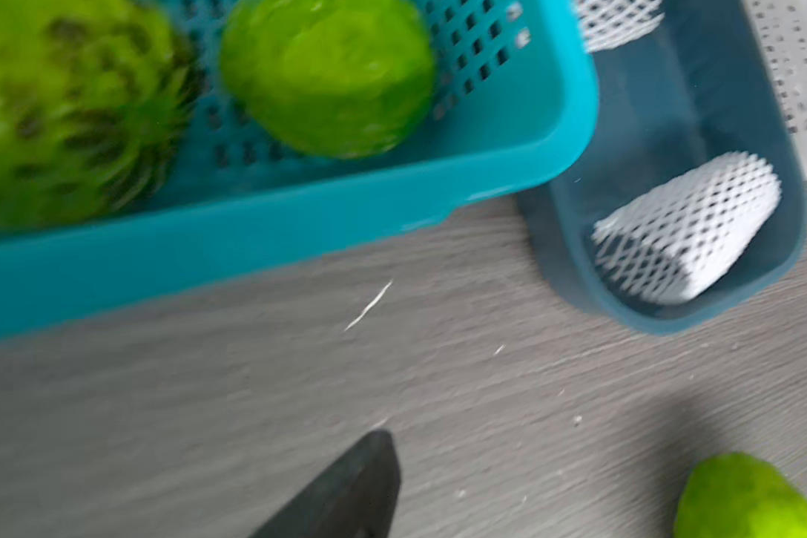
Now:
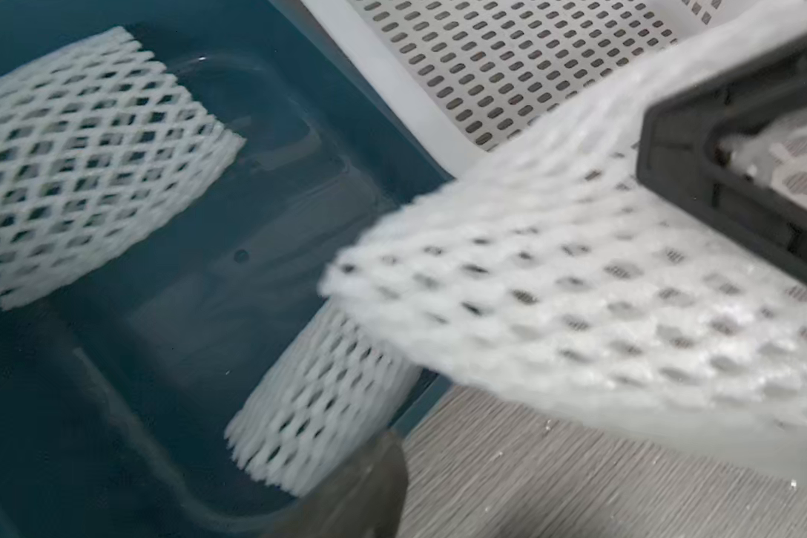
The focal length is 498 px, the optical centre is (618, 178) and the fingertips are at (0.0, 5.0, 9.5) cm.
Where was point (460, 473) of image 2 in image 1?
[683, 344]
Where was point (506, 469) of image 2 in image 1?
[705, 358]
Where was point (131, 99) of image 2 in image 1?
out of view
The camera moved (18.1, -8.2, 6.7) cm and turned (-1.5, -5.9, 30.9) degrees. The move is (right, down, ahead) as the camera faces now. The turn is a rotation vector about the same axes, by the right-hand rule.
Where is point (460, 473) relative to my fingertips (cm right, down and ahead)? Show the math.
In image 1: (683, 344)
Lens distortion: small
Corrected for the turn = (683, 344) rotated by (1.5, 5.9, -30.9) degrees = (808, 263)
Shift in x = 808 − 460 = 348 px
Pixels from centre = 808 − 618 = 190 px
Depth = (focal length × move right − pixels from centre × move ahead) / shift = (498 × 18.1 − 190 × 6.7) / 348 = (9013.8 − 1273) / 348 = 7740.8 / 348 = 22.2 cm
Right of the camera ≈ -7.1 cm
Down from the camera ≈ 12.4 cm
Offset = (right, down, depth) − fingertips = (-7.1, 12.4, 22.2) − (0.0, 5.0, 9.5) = (-7.1, 7.4, 12.7) cm
Between the fingers? no
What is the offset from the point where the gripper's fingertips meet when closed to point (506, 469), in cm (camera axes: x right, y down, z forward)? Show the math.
In image 1: (705, 358)
Lens distortion: small
Corrected for the turn = (705, 358) rotated by (1.5, 5.9, -30.9) degrees = (835, 264)
Shift in x = 835 − 506 = 329 px
Pixels from centre = 835 − 618 = 217 px
Depth = (focal length × move right − pixels from centre × move ahead) / shift = (498 × 18.1 − 217 × 6.7) / 329 = (9013.8 − 1453.9) / 329 = 7559.9 / 329 = 23.0 cm
Right of the camera ≈ -5.2 cm
Down from the camera ≈ 12.6 cm
Offset = (right, down, depth) − fingertips = (-5.2, 12.6, 23.0) − (0.0, 5.0, 9.5) = (-5.2, 7.6, 13.5) cm
Between the fingers? no
